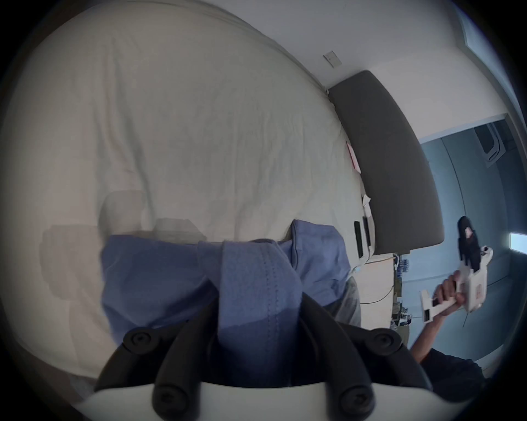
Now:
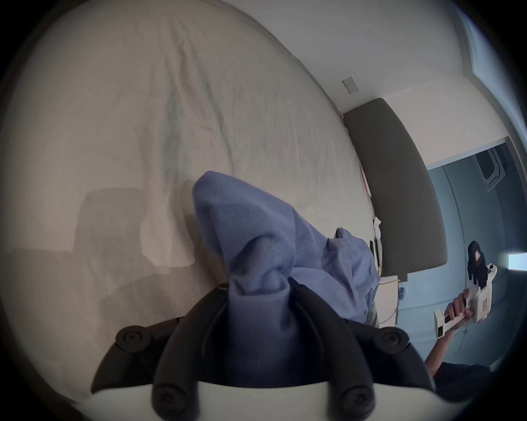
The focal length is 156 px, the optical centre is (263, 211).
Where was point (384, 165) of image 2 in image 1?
[374, 140]
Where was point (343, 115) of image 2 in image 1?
[328, 90]
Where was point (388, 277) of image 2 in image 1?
[382, 255]
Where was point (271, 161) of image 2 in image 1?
[193, 177]
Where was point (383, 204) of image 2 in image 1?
[374, 180]
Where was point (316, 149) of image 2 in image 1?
[268, 140]
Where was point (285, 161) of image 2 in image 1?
[215, 169]
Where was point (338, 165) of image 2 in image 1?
[305, 149]
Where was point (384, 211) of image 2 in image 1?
[375, 187]
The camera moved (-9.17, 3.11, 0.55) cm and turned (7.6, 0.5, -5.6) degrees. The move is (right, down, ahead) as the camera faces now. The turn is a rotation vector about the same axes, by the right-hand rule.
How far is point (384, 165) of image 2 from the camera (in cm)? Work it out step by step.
Match in image 1: (374, 140)
Lens distortion: too large to triangulate
Depth ≈ 90.0 cm
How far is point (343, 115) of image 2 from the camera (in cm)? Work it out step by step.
Match in image 1: (328, 90)
Lens distortion: too large to triangulate
Depth ≈ 122.6 cm
